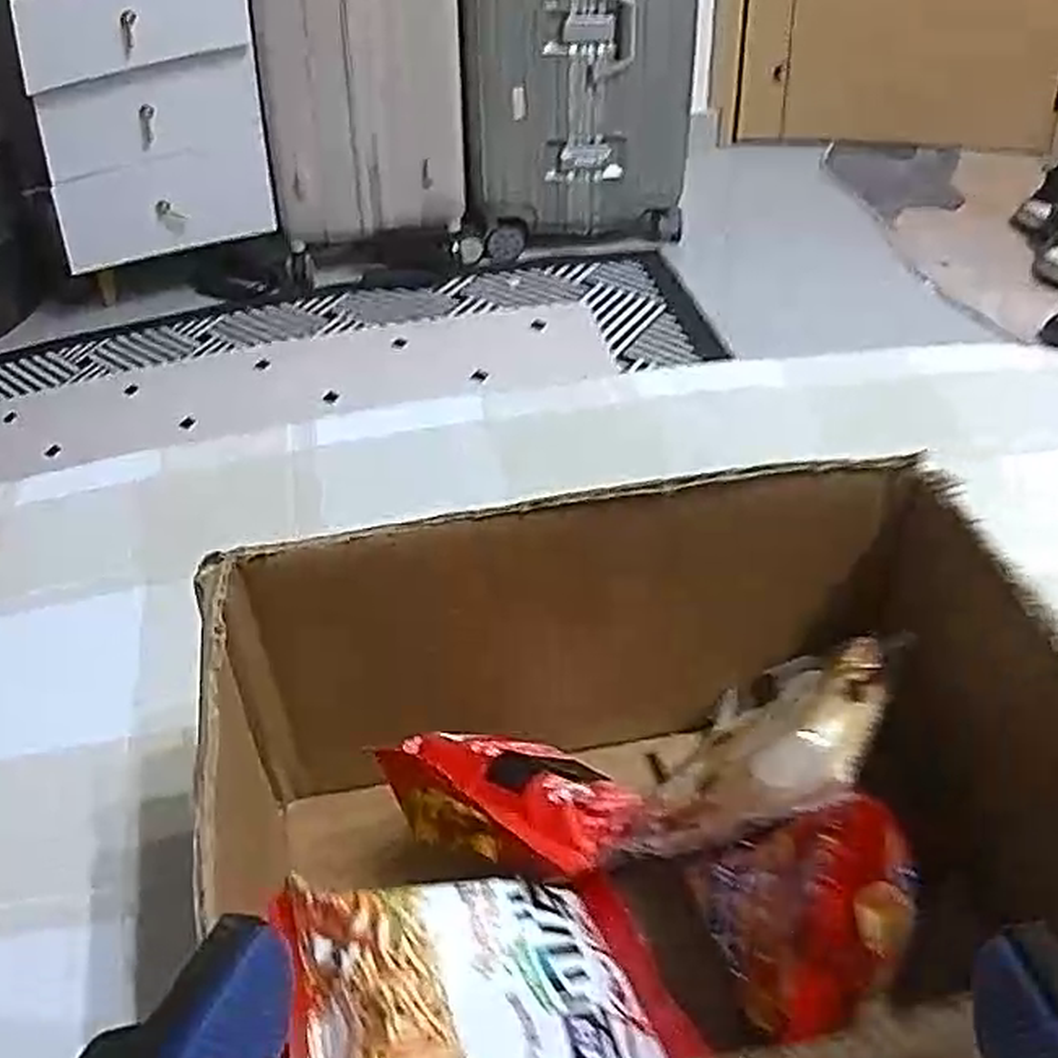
1. Does the width of the red cone-snack bag at (530,808) exceed 4.6 cm? (yes/no)
No
2. Considering the location of the cardboard box at (594,626), what displacement along the camera's left/right, up/down and forward/back would the red cone-snack bag at (530,808) need to reach it?
Right by 1.3 cm, up by 4.5 cm, forward by 4.1 cm
